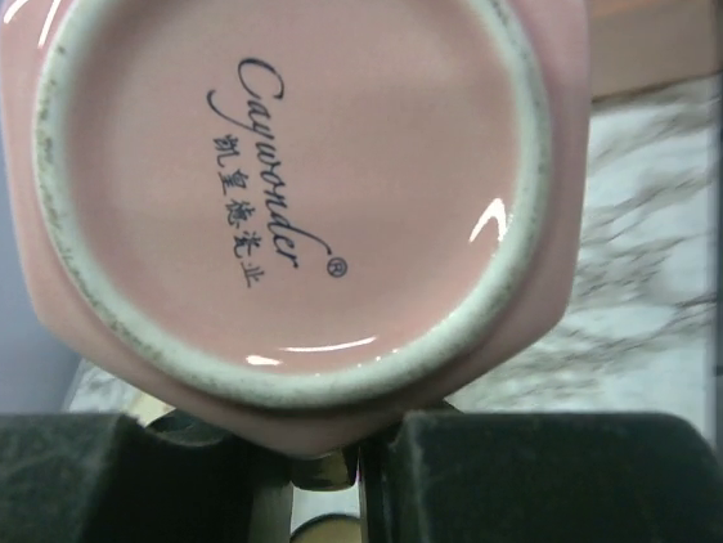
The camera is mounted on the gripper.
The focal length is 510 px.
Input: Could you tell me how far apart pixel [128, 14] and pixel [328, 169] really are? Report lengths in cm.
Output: 3.2 cm
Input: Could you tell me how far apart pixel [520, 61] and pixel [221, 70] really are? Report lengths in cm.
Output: 3.9 cm
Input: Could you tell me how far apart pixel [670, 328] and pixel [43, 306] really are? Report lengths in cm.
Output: 38.3 cm
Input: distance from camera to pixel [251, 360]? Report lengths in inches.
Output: 2.6 in
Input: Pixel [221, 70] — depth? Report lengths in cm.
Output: 6.5 cm
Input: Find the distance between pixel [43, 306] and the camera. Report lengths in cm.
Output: 6.7 cm
